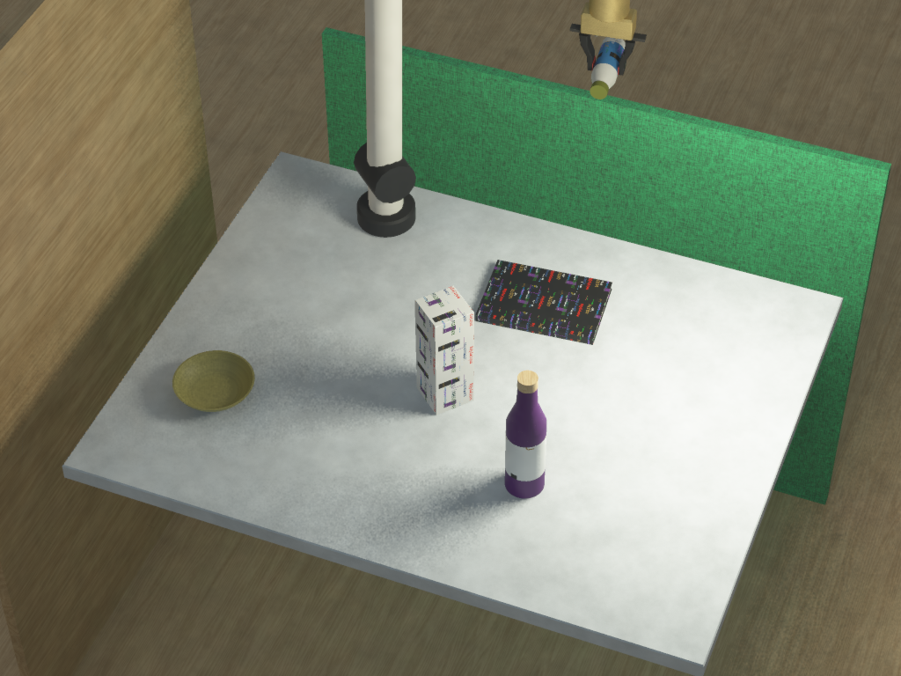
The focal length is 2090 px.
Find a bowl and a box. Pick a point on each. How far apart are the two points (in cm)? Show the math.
Bowl: pixel (213, 380), depth ≈ 328.3 cm
Box: pixel (444, 349), depth ≈ 314.0 cm
Offset in the image plane ≈ 36.8 cm
Depth offset = 328.3 − 314.0 = 14.3 cm
Total distance = √(offset in the image plane² + depth offset²) = √(36.8² + 14.3²) = 39.5 cm
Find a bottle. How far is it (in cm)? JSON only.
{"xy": [606, 67], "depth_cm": 353.3}
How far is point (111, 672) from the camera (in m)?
3.820
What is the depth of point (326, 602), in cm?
393.0
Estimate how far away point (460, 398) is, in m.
3.235
